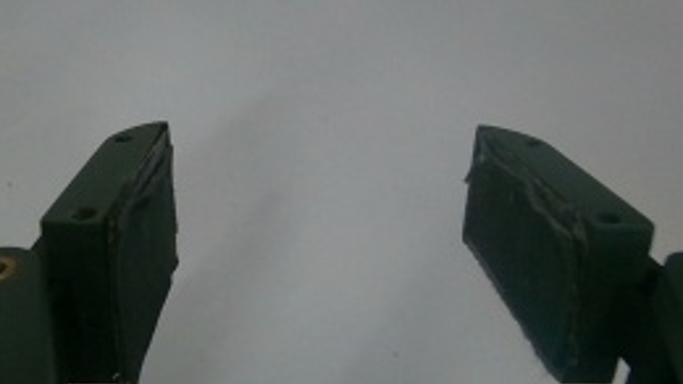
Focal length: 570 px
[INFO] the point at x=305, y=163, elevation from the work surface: 0.0 inches.
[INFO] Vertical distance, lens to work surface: 6.2 inches.
